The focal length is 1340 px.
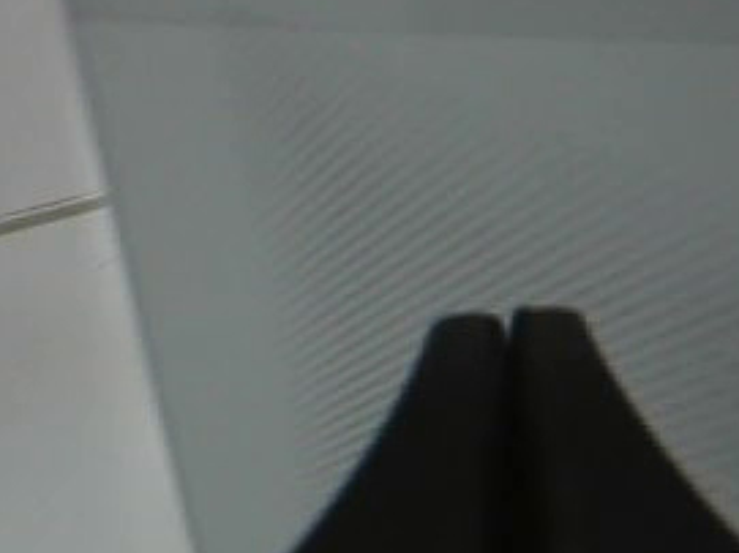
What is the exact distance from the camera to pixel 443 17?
0.523ft

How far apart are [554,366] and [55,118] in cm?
51.3

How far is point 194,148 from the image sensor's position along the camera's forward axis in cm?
22.0

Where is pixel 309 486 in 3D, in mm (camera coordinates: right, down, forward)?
(-10, 38, 254)

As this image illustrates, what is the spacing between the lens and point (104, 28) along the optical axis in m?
0.221

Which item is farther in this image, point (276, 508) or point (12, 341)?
point (12, 341)

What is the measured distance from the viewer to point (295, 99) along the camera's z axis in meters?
0.192

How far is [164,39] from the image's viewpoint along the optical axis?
0.687ft

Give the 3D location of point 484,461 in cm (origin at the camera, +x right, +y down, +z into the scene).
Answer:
(0.8, 1.3, 9.5)

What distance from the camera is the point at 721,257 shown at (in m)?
0.146

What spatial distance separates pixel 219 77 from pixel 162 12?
0.014 metres

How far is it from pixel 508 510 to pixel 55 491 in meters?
0.338

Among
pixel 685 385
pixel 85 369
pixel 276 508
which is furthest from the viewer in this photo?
pixel 85 369

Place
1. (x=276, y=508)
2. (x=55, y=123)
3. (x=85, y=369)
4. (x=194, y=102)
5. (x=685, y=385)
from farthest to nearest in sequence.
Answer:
(x=55, y=123) > (x=85, y=369) > (x=276, y=508) > (x=194, y=102) > (x=685, y=385)

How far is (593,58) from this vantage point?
0.145 meters

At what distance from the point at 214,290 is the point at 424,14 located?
93 millimetres

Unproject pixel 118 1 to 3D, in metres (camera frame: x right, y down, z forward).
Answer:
(-0.039, -0.043, 0.213)

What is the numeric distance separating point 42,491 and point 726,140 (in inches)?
12.80

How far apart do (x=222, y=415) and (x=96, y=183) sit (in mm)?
298

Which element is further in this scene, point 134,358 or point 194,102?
point 134,358

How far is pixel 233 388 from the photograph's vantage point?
0.257 metres

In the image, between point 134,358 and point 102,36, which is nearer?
point 102,36

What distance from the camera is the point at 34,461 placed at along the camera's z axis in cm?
43.5
